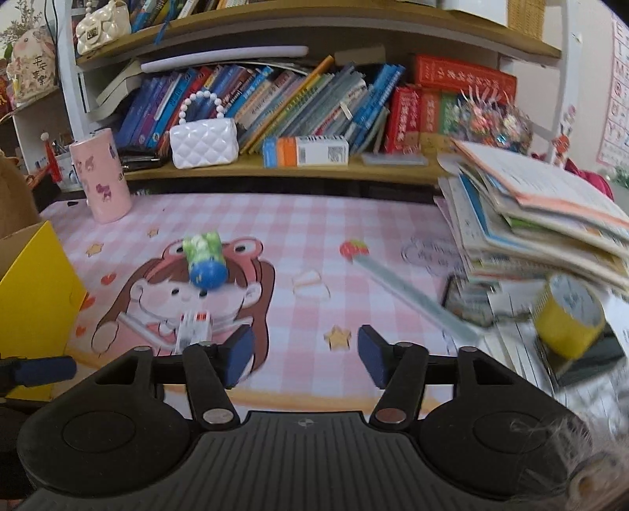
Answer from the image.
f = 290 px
Q1. I'm trying to tell which is farther from the camera, the point at column 121, row 208 or the point at column 343, row 498.
A. the point at column 343, row 498
B. the point at column 121, row 208
A1. B. the point at column 121, row 208

Q2. how much farther is the point at column 532, row 260 compared to the point at column 526, row 205
A. 4 cm
B. 9 cm
A2. A. 4 cm

Q3. What distance separates the point at column 411, row 307 from the camera?
A. 30 cm
B. 20 cm
C. 13 cm
A3. A. 30 cm

Q4. Say which is nearer to the lens: the point at column 378, row 276 or the point at column 519, row 146.
A. the point at column 519, row 146
B. the point at column 378, row 276
A4. B. the point at column 378, row 276

Q5. If you stretched a string from the point at column 378, row 276 straight to the point at column 121, row 208, how long would it be?
A. 46 cm
B. 31 cm
C. 105 cm
D. 70 cm
A5. A. 46 cm

Q6. How far from the point at column 411, row 307 is the point at column 343, row 498?
A. 47 cm
B. 29 cm
A6. B. 29 cm

Q7. Judging from the image, how far is the point at column 526, row 205 from the point at column 532, row 260?
A. 4 cm
B. 9 cm
A7. B. 9 cm

